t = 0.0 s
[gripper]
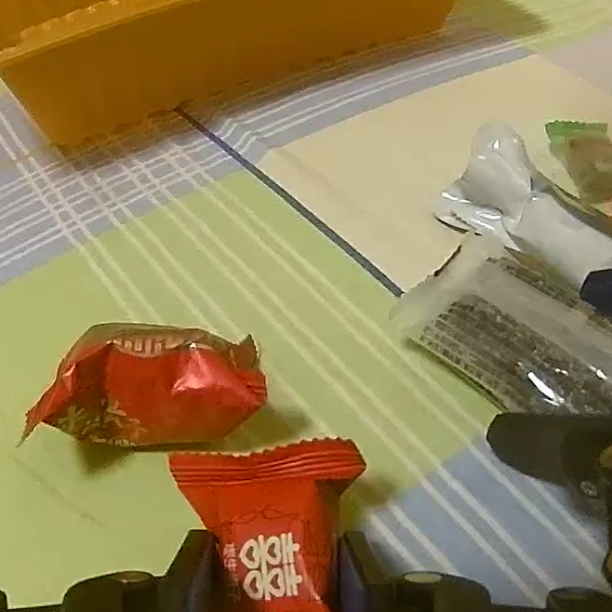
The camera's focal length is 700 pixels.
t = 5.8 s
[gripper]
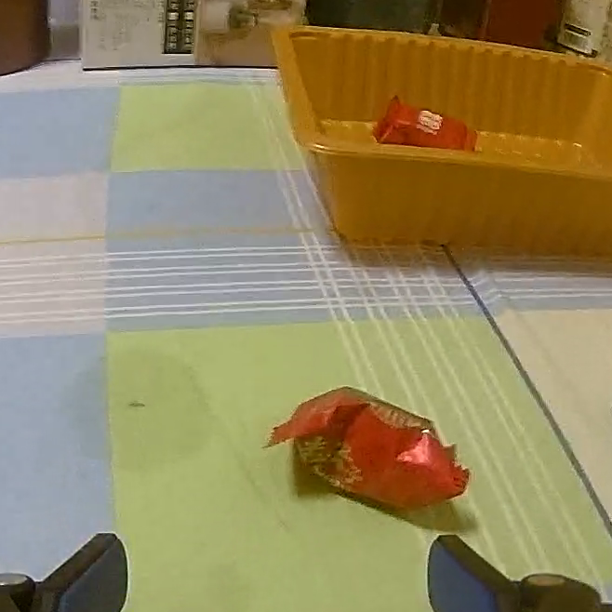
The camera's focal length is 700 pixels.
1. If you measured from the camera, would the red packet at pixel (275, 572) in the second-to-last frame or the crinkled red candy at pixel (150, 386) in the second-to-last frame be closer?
the red packet
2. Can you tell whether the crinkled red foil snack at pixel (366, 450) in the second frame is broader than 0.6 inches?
yes
